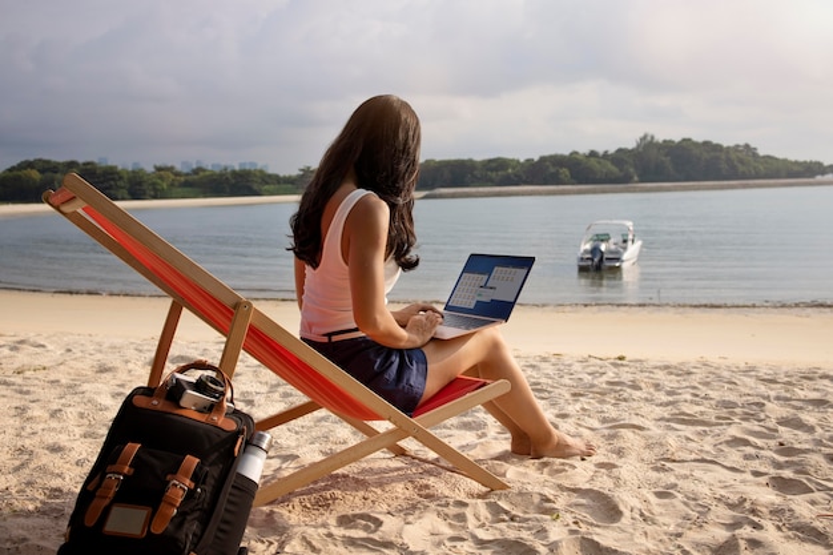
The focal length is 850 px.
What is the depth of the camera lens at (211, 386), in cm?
213.1
